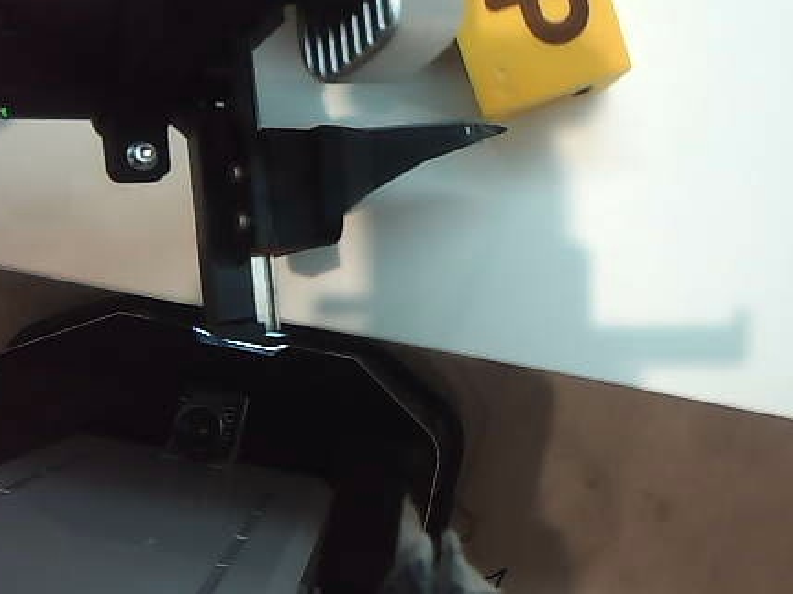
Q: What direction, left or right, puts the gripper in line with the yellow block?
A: right
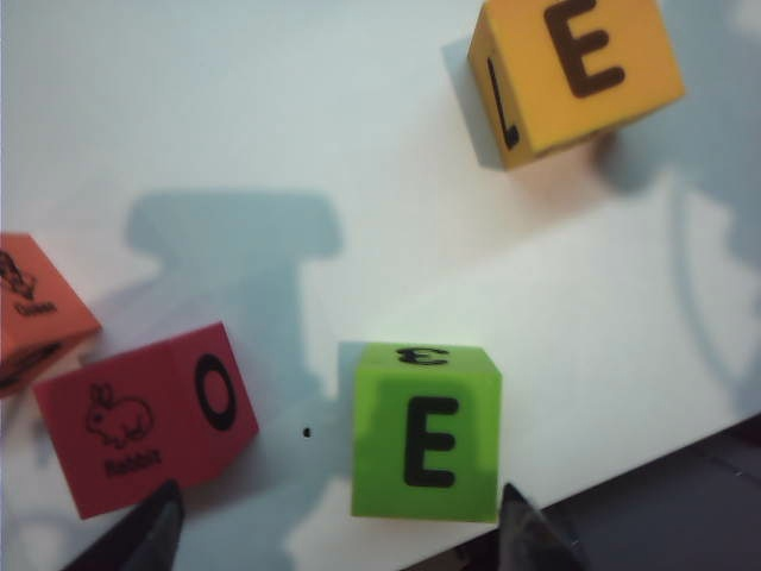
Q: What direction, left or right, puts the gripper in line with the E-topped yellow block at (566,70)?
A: right
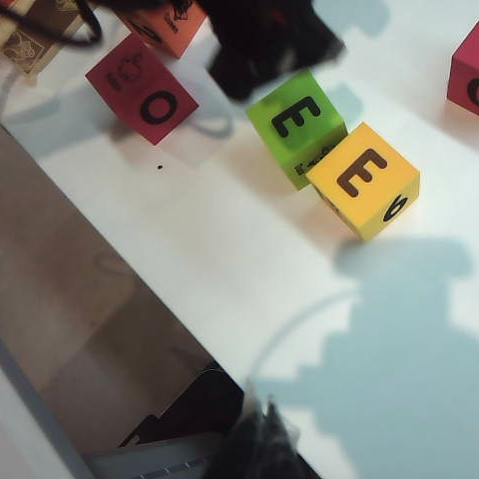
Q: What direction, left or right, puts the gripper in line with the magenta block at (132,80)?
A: left
